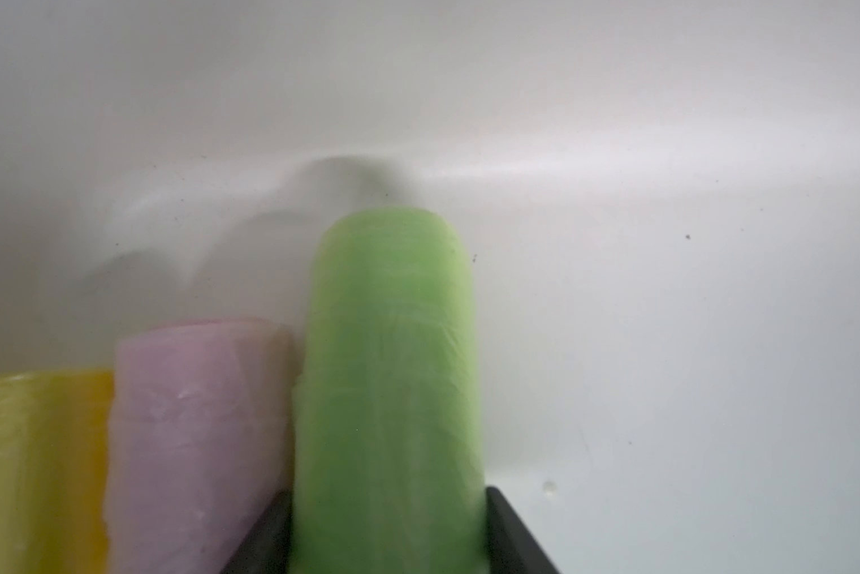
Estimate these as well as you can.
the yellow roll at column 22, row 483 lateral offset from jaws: left by 88 mm
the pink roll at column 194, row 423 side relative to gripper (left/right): left
